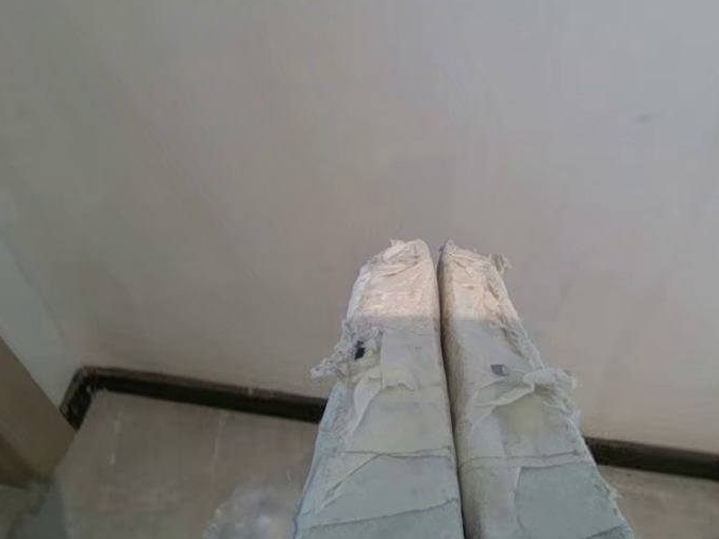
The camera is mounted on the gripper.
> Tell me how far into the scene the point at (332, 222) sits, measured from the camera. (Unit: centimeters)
60.3 cm
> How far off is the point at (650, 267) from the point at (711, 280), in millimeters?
52 mm
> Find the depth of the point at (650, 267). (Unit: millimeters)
563 mm
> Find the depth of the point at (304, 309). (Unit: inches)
28.1 in
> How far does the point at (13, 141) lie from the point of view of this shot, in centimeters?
61.4 cm
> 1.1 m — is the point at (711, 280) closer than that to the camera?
Yep
